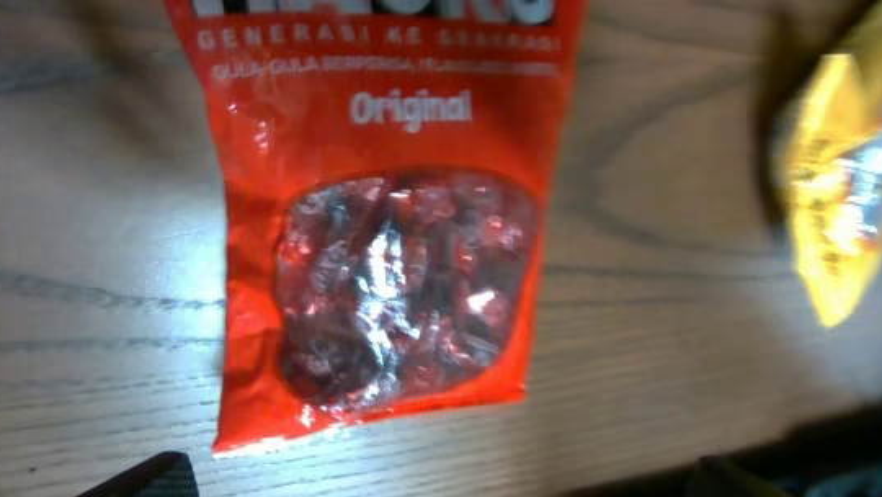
If the image's left-right axis were kept as is, which side of the yellow packet at x=866, y=154 would the gummy packet at x=387, y=100 be on: right or left?
Left
Held up as a printed transparency and seen from its printed side, which side of the gummy packet at x=387, y=100 would the yellow packet at x=866, y=154 be on, right or left?
Right
When painting this scene from back to front, would the gummy packet at x=387, y=100 be painted before the yellow packet at x=866, y=154?
No
Should the photographer's focus distance for the gummy packet at x=387, y=100 be set nearer or farther compared with that for the yellow packet at x=866, y=154?
Nearer
